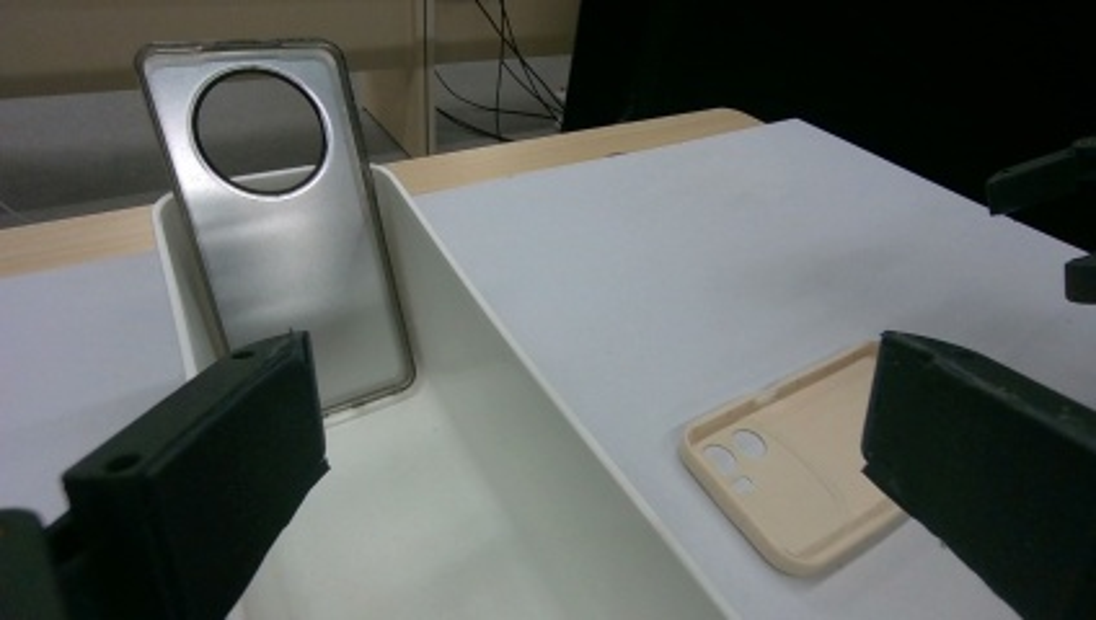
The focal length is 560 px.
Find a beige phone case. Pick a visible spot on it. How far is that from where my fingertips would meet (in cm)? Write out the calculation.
Where the fingertips would meet: at (595, 347), depth ≈ 11.4 cm
Beige phone case: at (771, 450), depth ≈ 28.4 cm
Ahead = object depth - fingertip depth = 28.4 - 11.4 = 17.0 cm
Right of the fingertips ≈ 10.4 cm
Down from the fingertips ≈ 6.4 cm
Total distance = √(ahead² + right² + down²) = √(17.0² + 10.4² + 6.4²) = 20.9 cm
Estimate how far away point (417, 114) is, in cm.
173.7
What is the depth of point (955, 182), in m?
1.024
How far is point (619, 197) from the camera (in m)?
0.470
